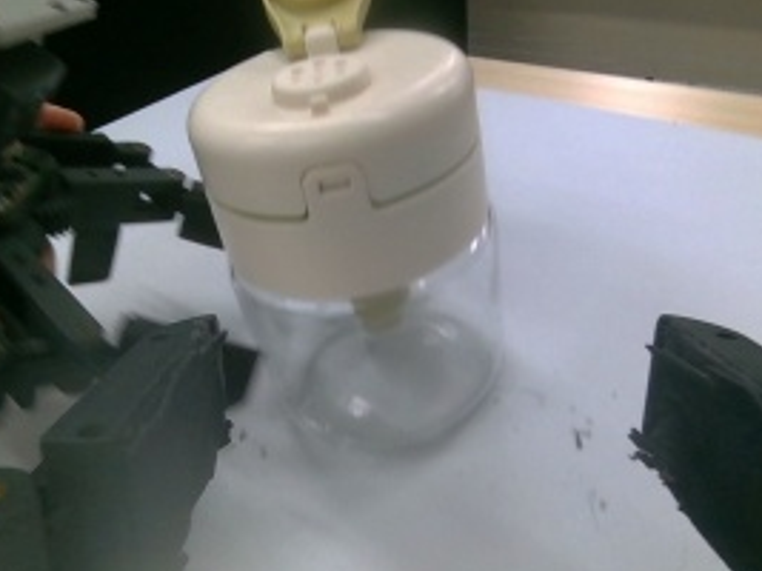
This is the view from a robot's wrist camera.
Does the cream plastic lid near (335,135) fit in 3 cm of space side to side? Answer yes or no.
No

